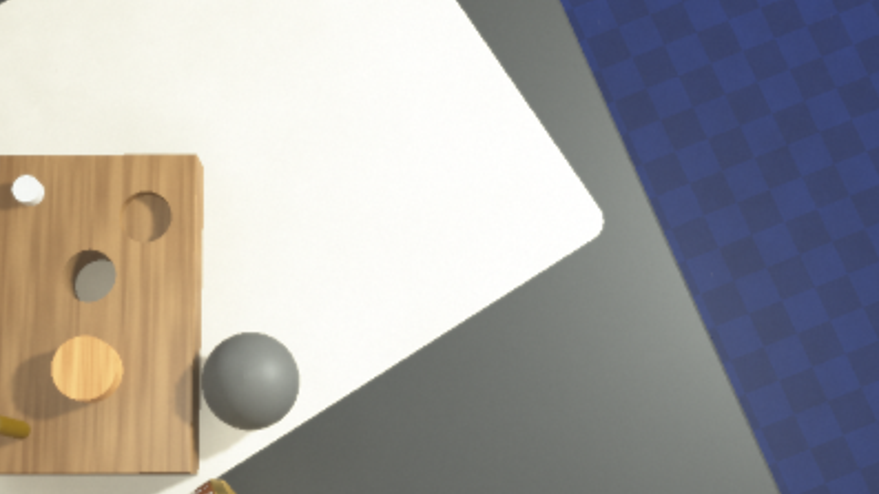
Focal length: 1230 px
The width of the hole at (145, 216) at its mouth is 3 cm.
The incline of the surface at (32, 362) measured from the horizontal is 0°.
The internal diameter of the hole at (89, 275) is 3 cm.
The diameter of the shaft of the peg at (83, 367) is 3 cm.
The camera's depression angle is 77°.
